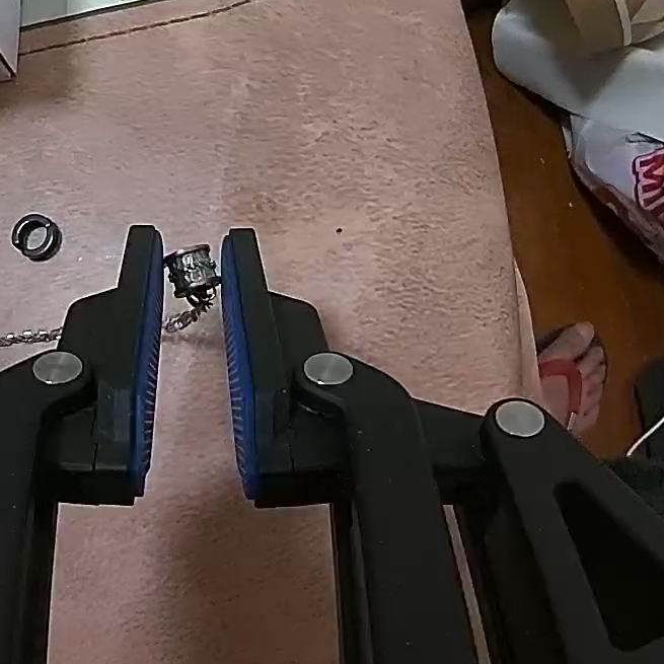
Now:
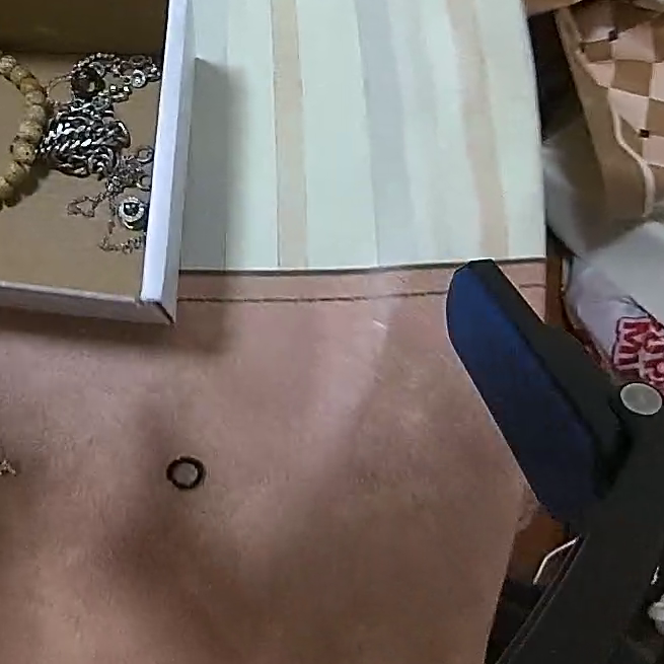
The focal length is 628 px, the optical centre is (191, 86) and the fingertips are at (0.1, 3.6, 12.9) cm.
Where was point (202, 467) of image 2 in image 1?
[55, 226]
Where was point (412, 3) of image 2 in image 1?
out of view
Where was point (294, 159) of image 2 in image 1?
out of view
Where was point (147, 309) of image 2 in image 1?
out of view
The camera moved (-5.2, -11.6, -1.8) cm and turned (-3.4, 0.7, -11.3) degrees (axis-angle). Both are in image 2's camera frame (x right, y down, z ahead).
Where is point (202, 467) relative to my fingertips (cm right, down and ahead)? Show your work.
Same point in image 1: (55, 226)
Lens distortion: too large to triangulate
Estimated depth ≈ 19.8 cm
Right of the camera ≈ 0.4 cm
Down from the camera ≈ 13.9 cm
Offset = (right, down, depth) - fingertips = (0.4, 13.9, 19.8) - (0.1, 3.6, 12.9) = (0.3, 10.3, 6.9) cm
Would the fingertips close on that exact spot? no
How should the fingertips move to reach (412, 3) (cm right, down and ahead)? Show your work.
Same point in image 1: out of view, so can't triangulate
Estimated depth ≈ 27.8 cm
Right of the camera ≈ 10.3 cm
Down from the camera ≈ -3.9 cm
Offset = (right, down, depth) - fingertips = (10.3, -3.9, 27.8) - (0.1, 3.6, 12.9) = (10.2, -7.5, 14.9) cm
Would the fingertips close on that exact spot? no
